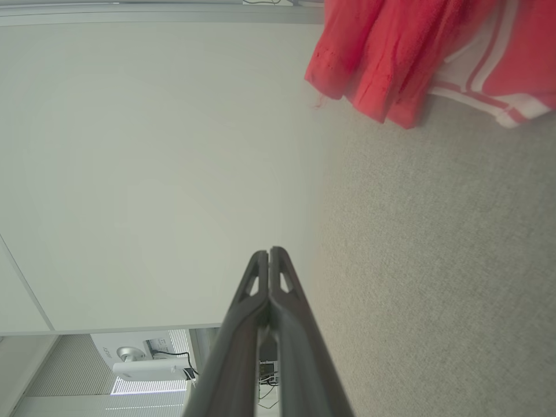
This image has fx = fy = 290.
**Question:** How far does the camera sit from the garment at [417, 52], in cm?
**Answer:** 14 centimetres from the camera.

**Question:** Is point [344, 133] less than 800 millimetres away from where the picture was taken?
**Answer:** yes

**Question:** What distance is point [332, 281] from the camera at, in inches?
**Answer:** Maybe 15 inches.

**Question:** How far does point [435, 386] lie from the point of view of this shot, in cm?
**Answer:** Roughly 19 centimetres.

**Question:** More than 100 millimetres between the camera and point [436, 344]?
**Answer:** yes

